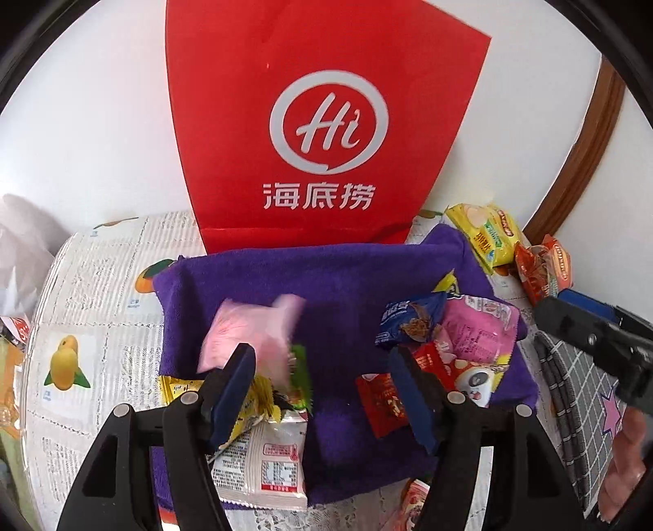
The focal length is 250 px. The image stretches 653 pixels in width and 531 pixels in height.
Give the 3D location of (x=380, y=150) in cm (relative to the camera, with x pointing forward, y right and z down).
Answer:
(17.2, 4.5, -10.4)

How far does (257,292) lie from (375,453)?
0.581 ft

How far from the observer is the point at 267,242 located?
9.42 inches

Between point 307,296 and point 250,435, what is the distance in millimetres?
138

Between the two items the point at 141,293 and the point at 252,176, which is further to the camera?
the point at 141,293

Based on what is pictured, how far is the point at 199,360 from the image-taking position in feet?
0.610

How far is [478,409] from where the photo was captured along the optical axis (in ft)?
0.216

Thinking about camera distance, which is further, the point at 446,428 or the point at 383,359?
the point at 383,359

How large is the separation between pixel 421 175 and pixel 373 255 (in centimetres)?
9.6

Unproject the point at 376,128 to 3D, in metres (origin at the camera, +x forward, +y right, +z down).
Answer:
(0.155, 0.040, -0.114)

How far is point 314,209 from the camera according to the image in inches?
8.51

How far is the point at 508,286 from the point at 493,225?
98mm

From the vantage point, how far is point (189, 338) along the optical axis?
7.25 inches

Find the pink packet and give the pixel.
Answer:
(253, 331)

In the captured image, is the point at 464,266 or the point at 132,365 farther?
the point at 464,266

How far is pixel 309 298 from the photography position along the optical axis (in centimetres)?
24.2

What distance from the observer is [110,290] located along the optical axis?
0.214 metres

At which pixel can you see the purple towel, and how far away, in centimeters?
[327, 278], 25.3 centimeters

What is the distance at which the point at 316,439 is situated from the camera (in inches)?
6.63
